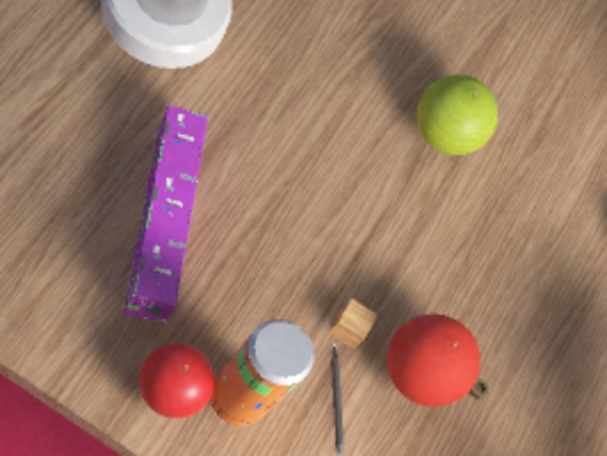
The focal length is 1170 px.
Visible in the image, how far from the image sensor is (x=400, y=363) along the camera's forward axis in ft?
3.323

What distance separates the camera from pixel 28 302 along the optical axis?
98.6 cm

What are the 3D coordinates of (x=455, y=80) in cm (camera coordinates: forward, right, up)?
(113.7, 14.2, 13.7)

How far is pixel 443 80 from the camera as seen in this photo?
1.142 meters

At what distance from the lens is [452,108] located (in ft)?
3.685

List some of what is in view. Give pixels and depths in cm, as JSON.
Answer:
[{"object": "can", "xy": [263, 372], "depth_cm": 88.3}]

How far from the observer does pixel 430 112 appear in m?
1.134

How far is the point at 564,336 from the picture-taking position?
1.138 meters

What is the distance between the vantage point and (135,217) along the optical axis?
1049 mm

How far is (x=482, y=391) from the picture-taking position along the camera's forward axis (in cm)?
108.3
